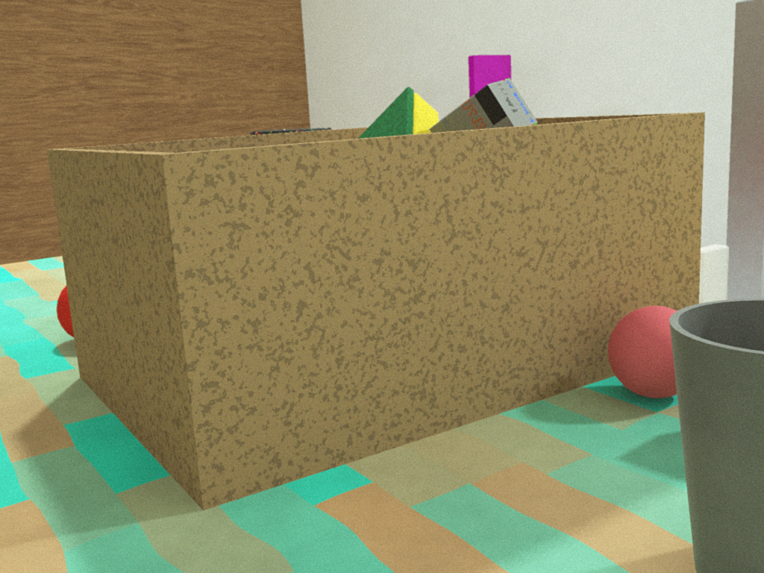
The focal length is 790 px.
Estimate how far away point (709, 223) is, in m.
3.53
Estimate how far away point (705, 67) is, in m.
3.40
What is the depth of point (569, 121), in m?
0.63
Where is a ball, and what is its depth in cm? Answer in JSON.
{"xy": [644, 352], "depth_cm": 46.5}
